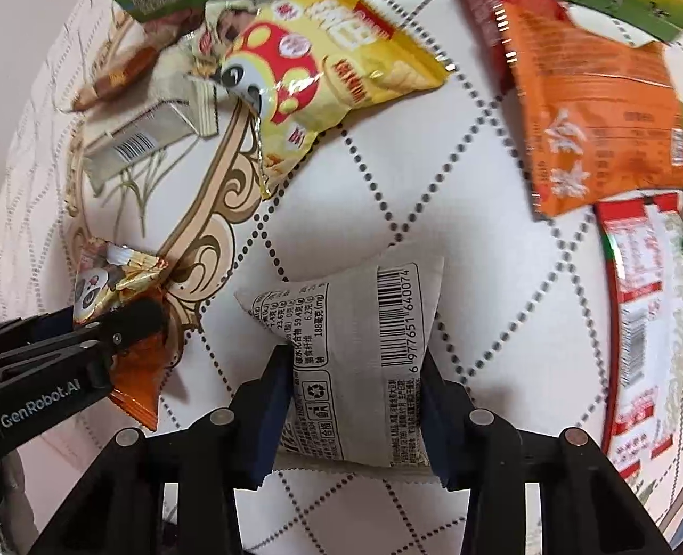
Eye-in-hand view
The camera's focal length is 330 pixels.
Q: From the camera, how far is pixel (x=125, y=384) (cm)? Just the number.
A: 12.3
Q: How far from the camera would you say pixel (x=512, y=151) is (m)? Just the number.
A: 0.115
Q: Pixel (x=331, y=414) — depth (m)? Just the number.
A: 0.104
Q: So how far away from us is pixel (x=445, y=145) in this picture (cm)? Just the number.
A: 12.3
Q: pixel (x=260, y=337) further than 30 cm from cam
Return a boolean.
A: False
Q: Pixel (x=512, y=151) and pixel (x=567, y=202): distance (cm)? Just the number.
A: 3.2
